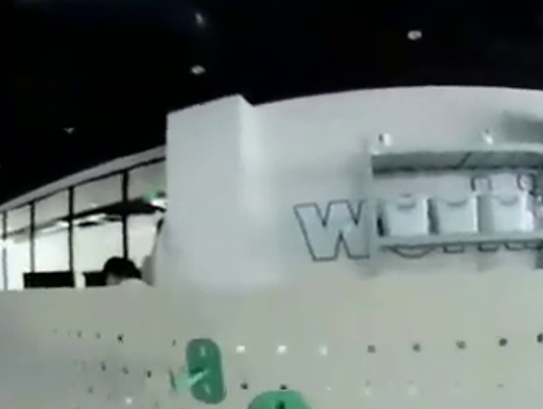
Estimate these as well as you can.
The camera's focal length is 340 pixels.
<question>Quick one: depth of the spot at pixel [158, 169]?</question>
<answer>about 379.2 cm</answer>
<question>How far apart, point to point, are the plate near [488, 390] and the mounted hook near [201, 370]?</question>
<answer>about 17.9 cm</answer>
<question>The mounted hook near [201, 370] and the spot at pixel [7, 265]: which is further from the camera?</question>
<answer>the spot at pixel [7, 265]</answer>
